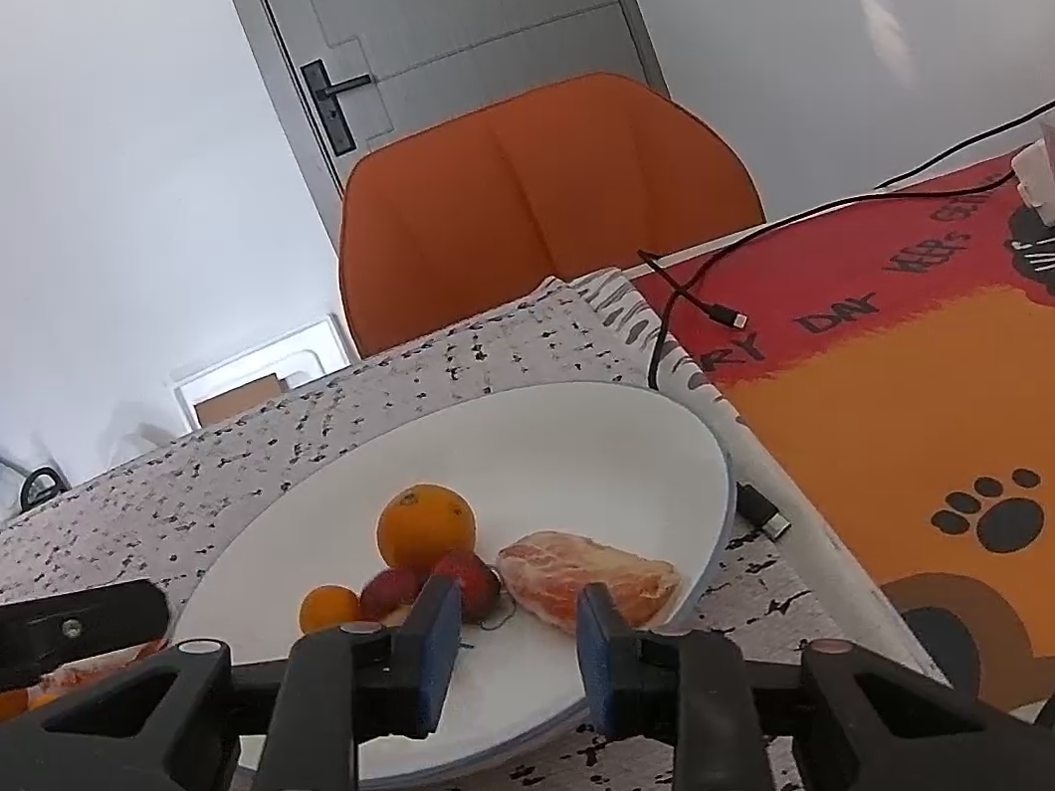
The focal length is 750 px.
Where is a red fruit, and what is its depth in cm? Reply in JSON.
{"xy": [485, 595], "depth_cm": 24.1}
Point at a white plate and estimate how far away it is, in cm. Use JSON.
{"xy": [612, 465], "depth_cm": 27.8}
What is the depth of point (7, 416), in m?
1.730
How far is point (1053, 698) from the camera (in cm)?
12.7
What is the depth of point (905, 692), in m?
0.075
